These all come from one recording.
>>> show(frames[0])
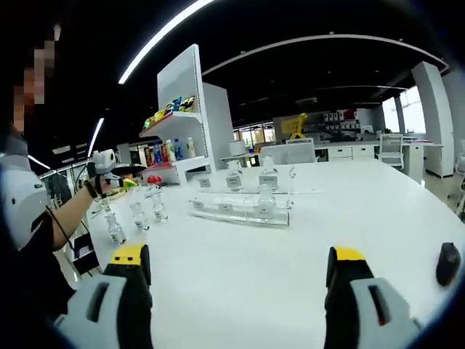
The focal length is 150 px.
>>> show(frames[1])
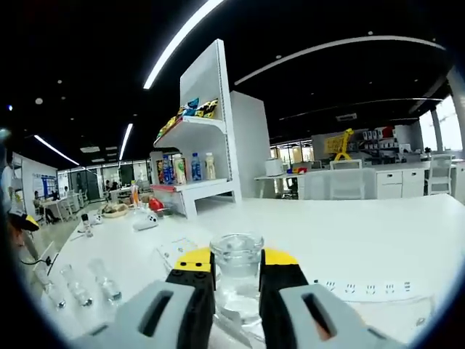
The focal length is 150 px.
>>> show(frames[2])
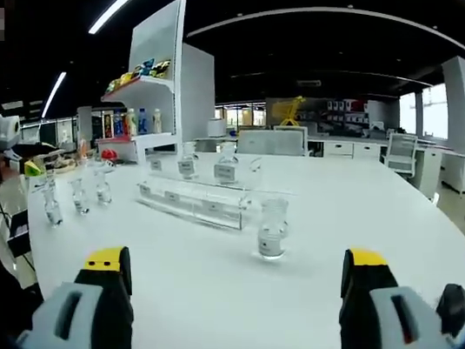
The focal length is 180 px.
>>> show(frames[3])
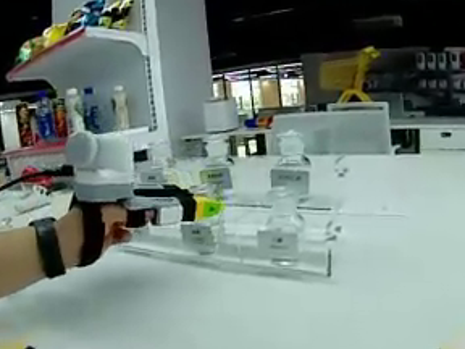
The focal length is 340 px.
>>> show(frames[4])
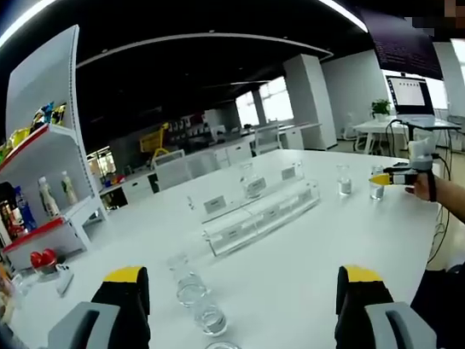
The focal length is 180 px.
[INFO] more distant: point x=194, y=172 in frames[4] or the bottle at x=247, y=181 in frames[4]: Point x=194, y=172 in frames[4].
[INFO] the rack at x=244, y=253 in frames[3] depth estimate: 16.1 inches.
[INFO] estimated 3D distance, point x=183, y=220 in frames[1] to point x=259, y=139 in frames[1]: 113.1 inches.
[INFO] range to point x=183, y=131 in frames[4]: 194.4 inches.
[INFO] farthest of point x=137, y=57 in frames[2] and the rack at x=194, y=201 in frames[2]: Point x=137, y=57 in frames[2].
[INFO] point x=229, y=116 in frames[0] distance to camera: 150.6 inches.
